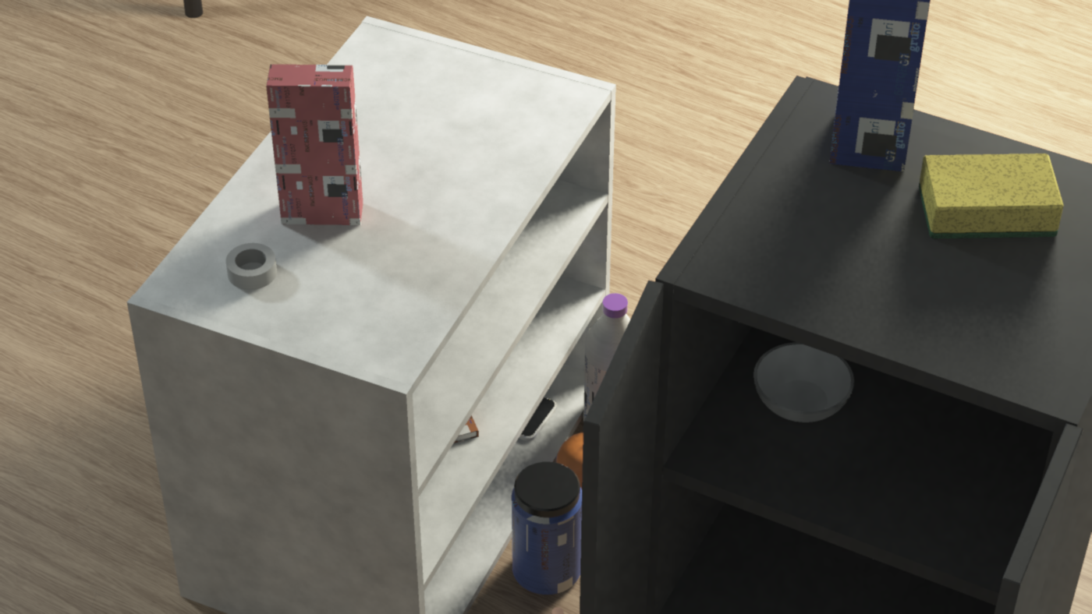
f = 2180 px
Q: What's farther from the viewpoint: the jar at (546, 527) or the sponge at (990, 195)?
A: jar
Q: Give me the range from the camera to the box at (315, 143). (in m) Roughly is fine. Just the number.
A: 2.2
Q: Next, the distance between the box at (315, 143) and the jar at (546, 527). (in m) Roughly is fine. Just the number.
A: 0.5
